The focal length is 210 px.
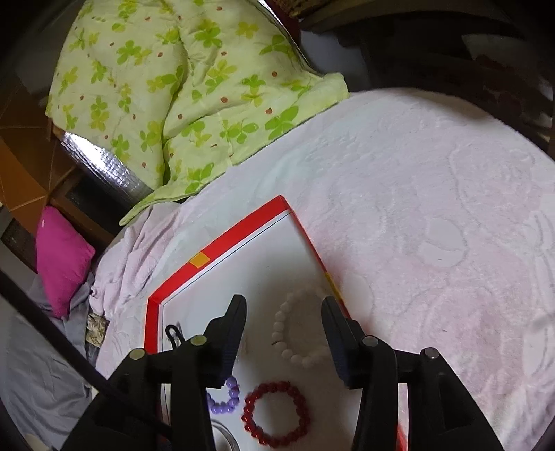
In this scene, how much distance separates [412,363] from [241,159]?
0.477 m

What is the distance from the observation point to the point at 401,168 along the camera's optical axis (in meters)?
0.210

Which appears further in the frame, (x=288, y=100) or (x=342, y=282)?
(x=288, y=100)

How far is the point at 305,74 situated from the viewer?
508 mm

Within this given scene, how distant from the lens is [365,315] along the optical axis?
0.153 m

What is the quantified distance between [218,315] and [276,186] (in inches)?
7.86

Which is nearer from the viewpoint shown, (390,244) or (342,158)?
(390,244)

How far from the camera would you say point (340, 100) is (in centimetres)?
39.3

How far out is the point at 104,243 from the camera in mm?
675

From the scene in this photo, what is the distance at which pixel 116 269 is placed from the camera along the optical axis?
0.443 metres

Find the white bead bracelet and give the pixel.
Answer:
(295, 333)

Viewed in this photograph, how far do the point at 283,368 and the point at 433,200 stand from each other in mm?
209

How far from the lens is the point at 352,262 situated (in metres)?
0.185

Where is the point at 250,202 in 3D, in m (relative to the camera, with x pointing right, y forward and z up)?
(-0.048, 0.330, 0.066)

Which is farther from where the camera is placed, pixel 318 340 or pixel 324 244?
pixel 324 244

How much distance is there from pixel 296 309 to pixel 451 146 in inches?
10.70

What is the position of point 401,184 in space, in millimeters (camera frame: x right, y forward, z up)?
(130, 199, 65)

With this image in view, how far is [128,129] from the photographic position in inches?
20.97
